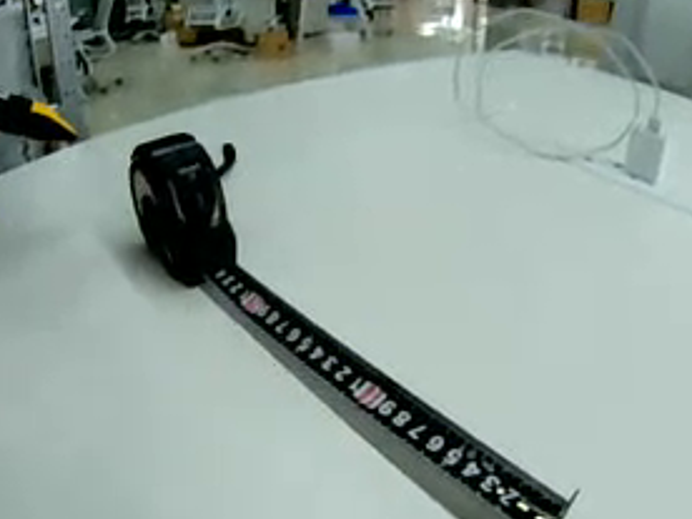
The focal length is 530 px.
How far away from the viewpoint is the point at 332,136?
54.2 centimetres

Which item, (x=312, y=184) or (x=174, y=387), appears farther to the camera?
(x=312, y=184)

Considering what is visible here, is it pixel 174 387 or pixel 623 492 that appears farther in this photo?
pixel 174 387

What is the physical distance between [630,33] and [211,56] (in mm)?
3785

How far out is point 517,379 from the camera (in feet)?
0.819

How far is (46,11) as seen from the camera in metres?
0.853

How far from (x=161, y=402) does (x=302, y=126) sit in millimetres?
396

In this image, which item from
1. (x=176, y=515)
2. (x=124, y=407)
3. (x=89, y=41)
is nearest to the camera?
(x=176, y=515)

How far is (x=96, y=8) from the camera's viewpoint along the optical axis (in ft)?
14.806

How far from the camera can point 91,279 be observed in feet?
1.096

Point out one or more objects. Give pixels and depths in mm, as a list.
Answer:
- case (179, 204): 308 mm

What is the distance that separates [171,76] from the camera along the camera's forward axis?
3681mm

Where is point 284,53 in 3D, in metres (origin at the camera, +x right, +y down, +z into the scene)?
(-0.505, -1.669, 4.066)

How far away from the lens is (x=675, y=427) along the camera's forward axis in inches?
8.47

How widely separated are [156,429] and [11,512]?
3.24 inches

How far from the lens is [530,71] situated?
2.752 feet

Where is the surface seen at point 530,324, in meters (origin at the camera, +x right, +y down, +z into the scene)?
(0.104, 0.037, 0.285)

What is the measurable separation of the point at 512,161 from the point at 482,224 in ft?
0.440
